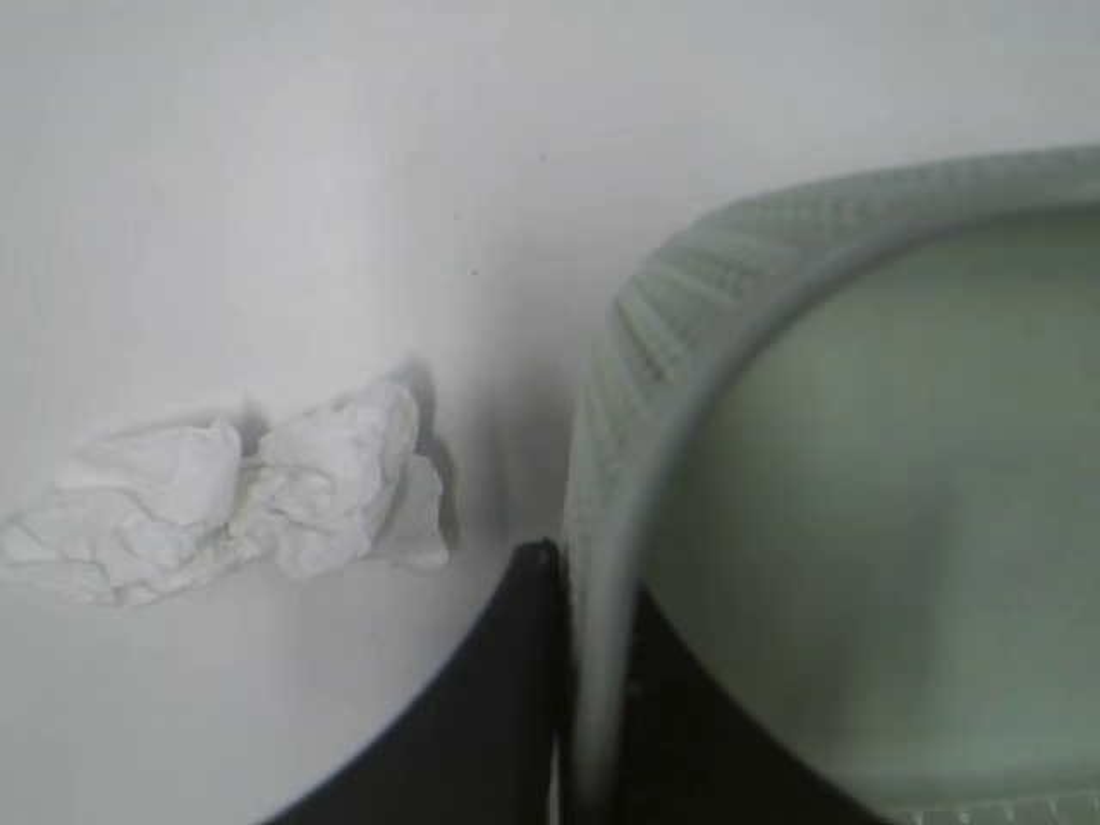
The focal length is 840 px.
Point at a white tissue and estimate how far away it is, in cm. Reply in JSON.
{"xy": [128, 528], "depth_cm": 18.9}
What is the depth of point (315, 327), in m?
0.205
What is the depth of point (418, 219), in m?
0.205
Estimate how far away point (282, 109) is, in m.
0.198
